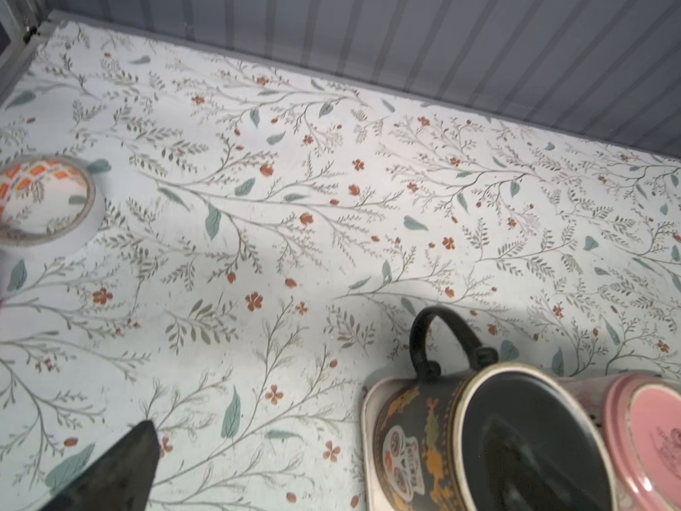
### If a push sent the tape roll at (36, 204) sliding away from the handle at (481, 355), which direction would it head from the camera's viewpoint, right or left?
left

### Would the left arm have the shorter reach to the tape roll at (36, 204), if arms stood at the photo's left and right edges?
yes

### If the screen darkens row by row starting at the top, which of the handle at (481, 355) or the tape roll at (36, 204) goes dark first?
the tape roll

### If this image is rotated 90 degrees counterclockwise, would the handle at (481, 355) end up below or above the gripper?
above

